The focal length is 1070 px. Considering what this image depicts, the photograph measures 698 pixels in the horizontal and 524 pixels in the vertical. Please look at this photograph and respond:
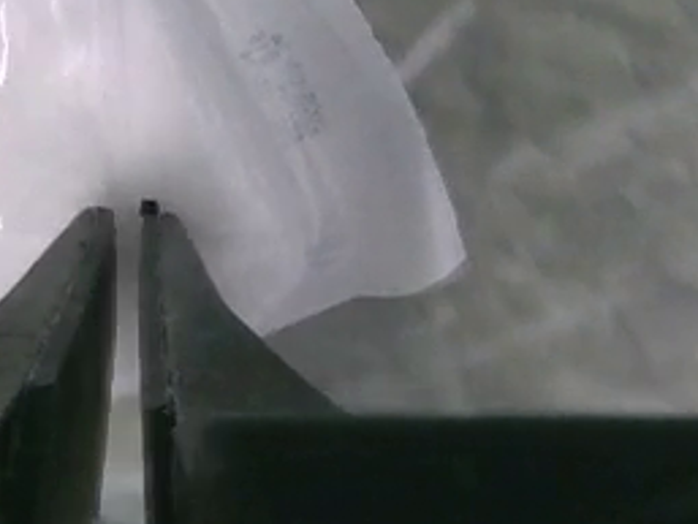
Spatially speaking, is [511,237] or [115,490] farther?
[511,237]

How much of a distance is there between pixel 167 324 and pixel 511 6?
0.08 metres

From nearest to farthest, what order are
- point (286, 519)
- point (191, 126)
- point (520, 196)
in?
point (286, 519) → point (191, 126) → point (520, 196)

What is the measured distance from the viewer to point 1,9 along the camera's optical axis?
138 mm

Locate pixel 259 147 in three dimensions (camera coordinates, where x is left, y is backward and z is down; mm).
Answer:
(13, -152, -16)

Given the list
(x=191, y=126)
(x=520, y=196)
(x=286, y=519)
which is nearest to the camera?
(x=286, y=519)

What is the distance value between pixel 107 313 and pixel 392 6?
0.226 feet

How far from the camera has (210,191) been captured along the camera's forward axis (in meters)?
0.15

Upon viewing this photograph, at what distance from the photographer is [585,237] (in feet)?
0.57

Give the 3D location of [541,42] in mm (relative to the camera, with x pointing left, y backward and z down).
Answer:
(-27, -156, -32)

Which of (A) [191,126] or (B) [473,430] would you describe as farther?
(A) [191,126]

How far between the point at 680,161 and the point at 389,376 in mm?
56

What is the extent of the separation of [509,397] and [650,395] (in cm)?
2.3

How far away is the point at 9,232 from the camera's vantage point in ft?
0.51

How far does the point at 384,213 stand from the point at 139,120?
0.04 metres

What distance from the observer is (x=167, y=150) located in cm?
14.9

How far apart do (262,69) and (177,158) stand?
0.02 meters

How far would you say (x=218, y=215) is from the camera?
156 mm

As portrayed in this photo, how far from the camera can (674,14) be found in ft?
0.52

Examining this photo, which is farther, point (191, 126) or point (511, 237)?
point (511, 237)

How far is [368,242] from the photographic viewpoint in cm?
16.7

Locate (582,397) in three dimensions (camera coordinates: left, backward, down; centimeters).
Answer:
(-3.7, -18.9, 2.1)

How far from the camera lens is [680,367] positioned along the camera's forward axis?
188 millimetres
